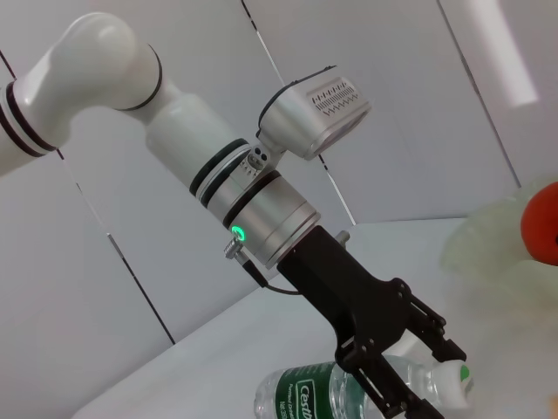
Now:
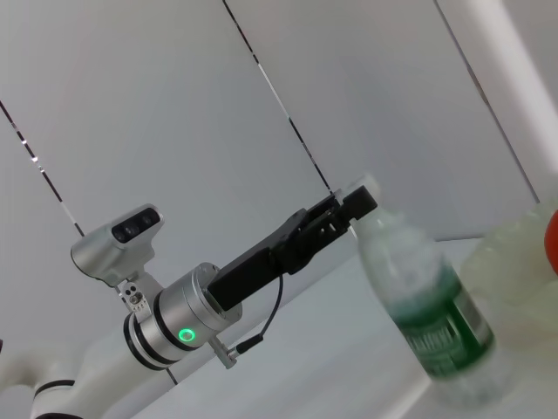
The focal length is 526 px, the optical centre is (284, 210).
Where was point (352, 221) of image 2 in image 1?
moved
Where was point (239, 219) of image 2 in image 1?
hidden
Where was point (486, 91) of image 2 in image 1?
[476, 80]
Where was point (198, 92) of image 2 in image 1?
[200, 65]
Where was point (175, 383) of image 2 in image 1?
[173, 342]
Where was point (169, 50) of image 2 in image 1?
[173, 22]
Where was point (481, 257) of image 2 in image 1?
[462, 236]
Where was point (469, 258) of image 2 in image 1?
[451, 238]
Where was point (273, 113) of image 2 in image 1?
[272, 88]
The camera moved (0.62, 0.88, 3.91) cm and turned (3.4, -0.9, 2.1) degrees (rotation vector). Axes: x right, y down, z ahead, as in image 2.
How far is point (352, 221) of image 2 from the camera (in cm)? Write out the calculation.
Match in image 1: it moved, so can't triangulate
Depth by eye ≈ 39.7 cm
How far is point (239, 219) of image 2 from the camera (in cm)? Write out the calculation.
Match in image 1: hidden, so can't triangulate
Depth by eye ≈ 91.4 cm
